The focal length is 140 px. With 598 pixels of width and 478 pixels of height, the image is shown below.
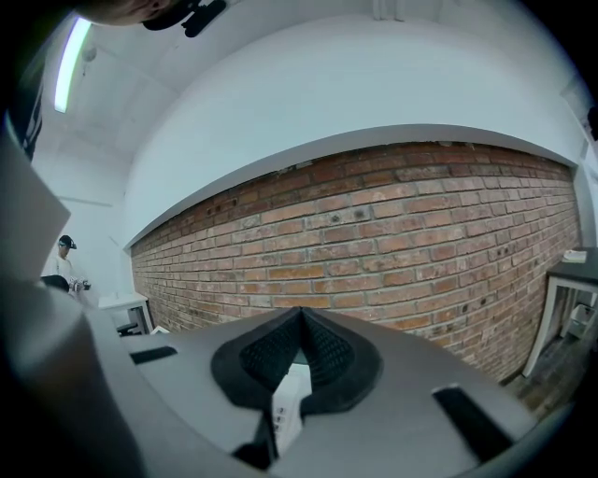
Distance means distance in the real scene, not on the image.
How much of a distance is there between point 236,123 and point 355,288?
2.802ft

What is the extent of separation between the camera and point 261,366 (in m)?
0.056

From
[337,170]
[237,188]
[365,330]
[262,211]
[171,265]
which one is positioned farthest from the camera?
[171,265]

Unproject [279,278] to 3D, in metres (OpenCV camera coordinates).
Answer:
(-0.085, 0.162, 0.559)

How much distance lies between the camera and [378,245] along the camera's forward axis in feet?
1.480

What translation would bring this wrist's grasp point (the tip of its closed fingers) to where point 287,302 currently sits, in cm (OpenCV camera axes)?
(-4.7, 20.8, 43.8)

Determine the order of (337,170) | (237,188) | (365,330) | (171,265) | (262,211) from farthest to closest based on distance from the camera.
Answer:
(171,265) > (237,188) > (262,211) > (337,170) > (365,330)

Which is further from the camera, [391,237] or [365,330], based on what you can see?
[391,237]

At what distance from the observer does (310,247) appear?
0.526 m

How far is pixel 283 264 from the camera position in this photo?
557 mm

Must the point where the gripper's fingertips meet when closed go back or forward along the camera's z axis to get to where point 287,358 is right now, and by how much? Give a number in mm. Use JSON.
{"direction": "back", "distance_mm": 29}

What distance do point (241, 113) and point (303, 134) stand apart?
39.4 centimetres

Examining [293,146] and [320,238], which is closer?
[293,146]

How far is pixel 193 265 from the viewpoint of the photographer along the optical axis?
751mm

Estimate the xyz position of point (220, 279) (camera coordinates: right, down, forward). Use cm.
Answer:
(-42.3, 21.4, 66.9)

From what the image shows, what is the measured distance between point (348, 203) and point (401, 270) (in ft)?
0.996

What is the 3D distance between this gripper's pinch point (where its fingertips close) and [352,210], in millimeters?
452

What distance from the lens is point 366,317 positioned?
0.447 m

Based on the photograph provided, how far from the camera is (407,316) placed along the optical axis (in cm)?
39.9

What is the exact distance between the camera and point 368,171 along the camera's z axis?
470 millimetres

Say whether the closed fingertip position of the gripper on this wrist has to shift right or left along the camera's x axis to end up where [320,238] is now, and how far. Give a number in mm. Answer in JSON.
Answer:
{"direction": "right", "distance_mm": 78}

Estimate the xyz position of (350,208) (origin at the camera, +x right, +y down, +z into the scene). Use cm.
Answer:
(18.0, -10.9, 48.6)

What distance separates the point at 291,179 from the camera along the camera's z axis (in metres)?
0.563

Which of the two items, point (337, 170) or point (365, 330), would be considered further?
point (337, 170)

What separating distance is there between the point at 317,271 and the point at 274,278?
0.185 meters

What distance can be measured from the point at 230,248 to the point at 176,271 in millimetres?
629

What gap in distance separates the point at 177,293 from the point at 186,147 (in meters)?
1.014
